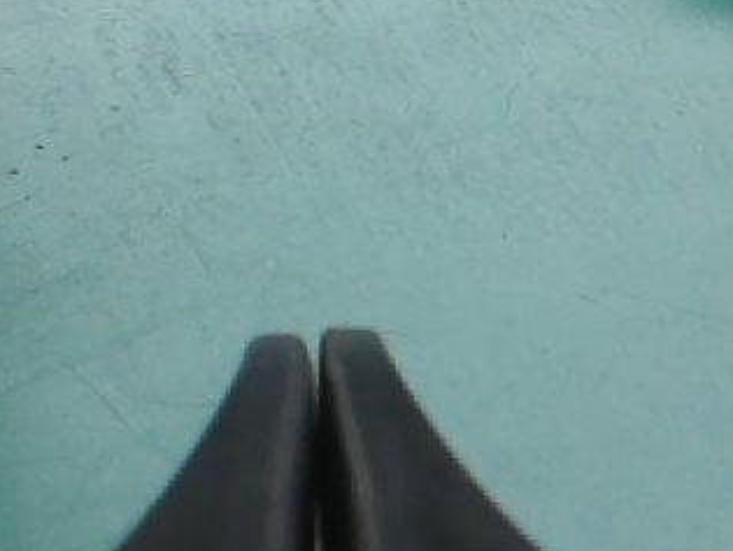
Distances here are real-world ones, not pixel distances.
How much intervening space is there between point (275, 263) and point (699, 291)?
0.399ft

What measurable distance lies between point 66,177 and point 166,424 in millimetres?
91

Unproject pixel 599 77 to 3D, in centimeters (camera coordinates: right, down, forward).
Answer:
(8.1, -6.9, 39.9)

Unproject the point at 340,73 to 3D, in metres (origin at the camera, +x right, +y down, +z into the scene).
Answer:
(-0.008, -0.068, 0.385)

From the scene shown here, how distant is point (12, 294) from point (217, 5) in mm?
140

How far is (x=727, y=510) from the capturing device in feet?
0.974

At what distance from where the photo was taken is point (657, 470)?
0.302m

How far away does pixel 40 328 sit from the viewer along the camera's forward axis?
30.9 centimetres

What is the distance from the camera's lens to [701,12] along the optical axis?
1.407 feet

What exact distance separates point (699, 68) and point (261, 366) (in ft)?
1.096

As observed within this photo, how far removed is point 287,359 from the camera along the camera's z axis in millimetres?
111

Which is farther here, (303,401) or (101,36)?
(101,36)

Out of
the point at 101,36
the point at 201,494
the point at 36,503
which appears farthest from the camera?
the point at 101,36

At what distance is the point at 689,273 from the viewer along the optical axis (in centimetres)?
34.5

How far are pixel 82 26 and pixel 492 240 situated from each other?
15.9cm

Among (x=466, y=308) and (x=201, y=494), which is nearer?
(x=201, y=494)

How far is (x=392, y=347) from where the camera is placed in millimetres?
316

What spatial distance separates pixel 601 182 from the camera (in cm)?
36.5

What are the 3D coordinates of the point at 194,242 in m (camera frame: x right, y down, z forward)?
(-0.050, -0.009, 0.333)

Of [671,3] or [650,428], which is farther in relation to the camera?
[671,3]

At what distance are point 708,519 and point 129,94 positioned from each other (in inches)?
8.29

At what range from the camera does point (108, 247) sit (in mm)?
329

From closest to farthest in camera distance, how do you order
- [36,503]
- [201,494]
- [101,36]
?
[201,494] → [36,503] → [101,36]
